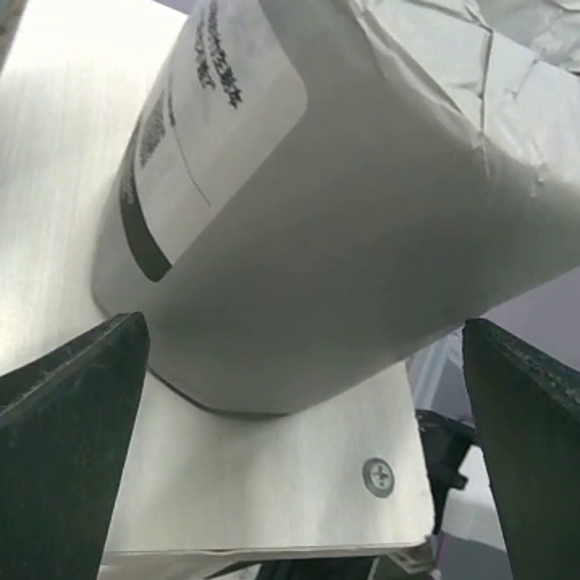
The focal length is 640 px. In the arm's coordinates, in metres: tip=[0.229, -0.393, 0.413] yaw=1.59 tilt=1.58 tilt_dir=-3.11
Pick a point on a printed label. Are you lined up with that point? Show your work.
Printed label: pixel (230, 94)
Going straight down, the gripper lands at: (303, 331)
Offset right in the picture ≈ -0.043 m
Offset up in the picture ≈ 0.011 m
Picture right, in the arm's axes = (cos(yaw), sin(yaw)) = (cos(1.59), sin(1.59)) = (-0.019, 1.000)
Picture up, in the arm's axes = (-sin(yaw), cos(yaw)) = (-1.000, -0.019)
Move = offset right · picture right + offset up · picture up = -0.043 · (-0.019, 1.000) + 0.011 · (-1.000, -0.019) = (-0.010, -0.043) m
Target = tip + move = (0.229, -0.393) + (-0.010, -0.043) = (0.219, -0.436) m
Distance to move = √((-0.010)² + (-0.043)²) = 0.044 m
Lined up (within 0.02 m)? 0.044 ≥ 0.02, so no
